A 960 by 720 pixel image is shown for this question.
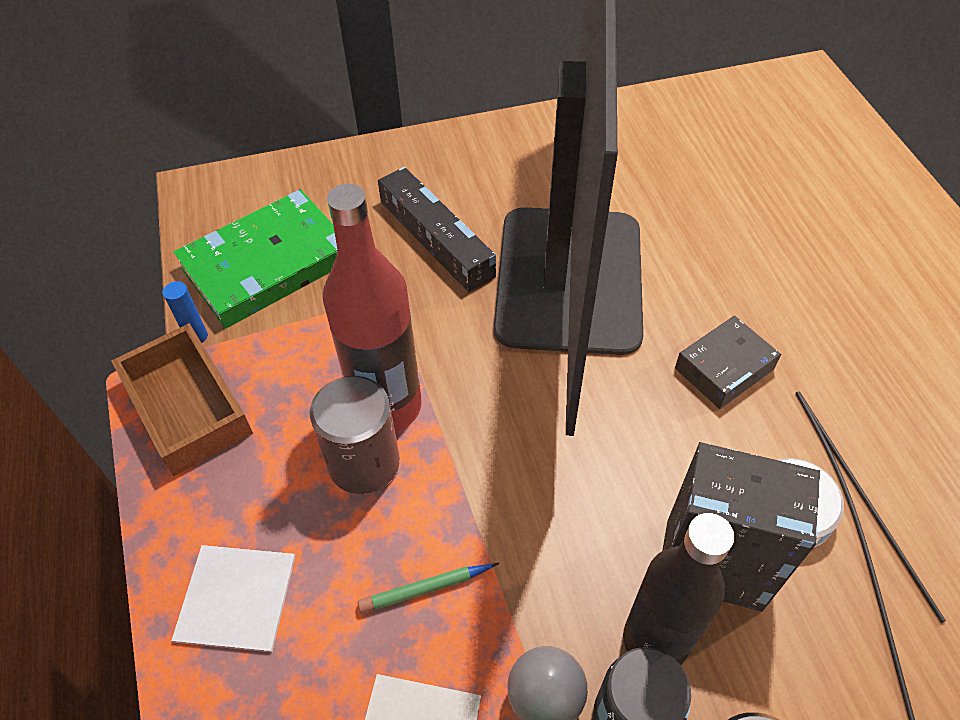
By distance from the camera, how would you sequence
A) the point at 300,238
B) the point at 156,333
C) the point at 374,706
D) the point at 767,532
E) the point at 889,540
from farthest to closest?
the point at 156,333, the point at 300,238, the point at 889,540, the point at 374,706, the point at 767,532

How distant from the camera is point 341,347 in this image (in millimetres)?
762

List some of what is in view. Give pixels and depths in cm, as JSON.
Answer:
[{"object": "cylinder", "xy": [184, 308], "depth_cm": 89.4}, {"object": "ball", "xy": [547, 685], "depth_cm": 65.7}]

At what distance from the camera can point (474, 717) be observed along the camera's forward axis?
2.303 feet

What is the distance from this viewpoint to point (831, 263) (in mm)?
1003

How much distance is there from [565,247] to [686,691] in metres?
0.48

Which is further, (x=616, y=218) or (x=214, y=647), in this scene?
(x=616, y=218)

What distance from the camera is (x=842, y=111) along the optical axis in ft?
3.84

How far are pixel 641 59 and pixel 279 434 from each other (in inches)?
87.46

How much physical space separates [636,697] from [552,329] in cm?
42.9

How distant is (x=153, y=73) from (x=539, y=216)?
6.969ft

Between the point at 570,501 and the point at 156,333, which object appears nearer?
the point at 570,501

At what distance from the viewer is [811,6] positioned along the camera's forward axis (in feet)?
9.33

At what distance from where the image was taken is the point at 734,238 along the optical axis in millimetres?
1029

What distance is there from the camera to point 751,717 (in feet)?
2.20

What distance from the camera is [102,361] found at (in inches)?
79.00

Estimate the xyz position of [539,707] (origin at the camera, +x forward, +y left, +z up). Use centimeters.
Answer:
(65.5, -4.7, -27.6)

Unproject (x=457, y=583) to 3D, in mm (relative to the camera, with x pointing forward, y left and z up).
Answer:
(768, 21, -208)
